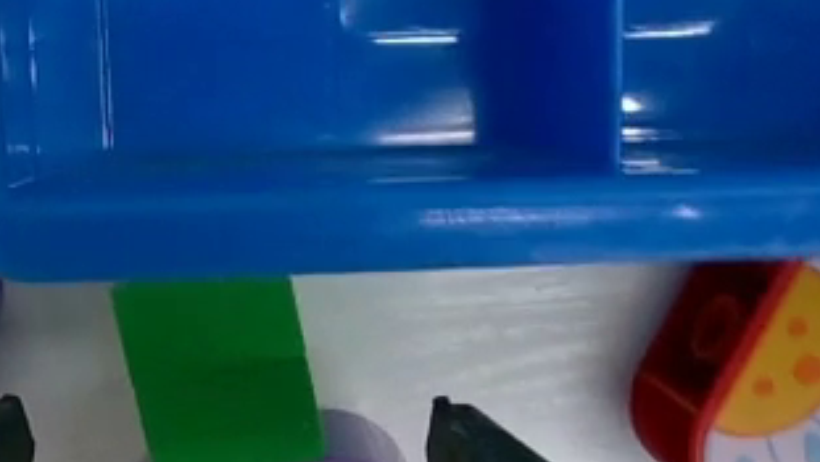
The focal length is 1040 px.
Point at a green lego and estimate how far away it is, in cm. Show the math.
Pixel: (217, 357)
Opposite edges: (135, 391), (305, 355)
Span in the image = √((305 - 135)² + (391 - 355)²) = 174 px
Actual span ≈ 3.1 cm
Distance = focal length · actual span / span in the image = 1040 · 3.1 / 174 = 18.5 cm
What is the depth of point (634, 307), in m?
0.210
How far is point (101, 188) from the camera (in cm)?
13.4
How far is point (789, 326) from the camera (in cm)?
18.0
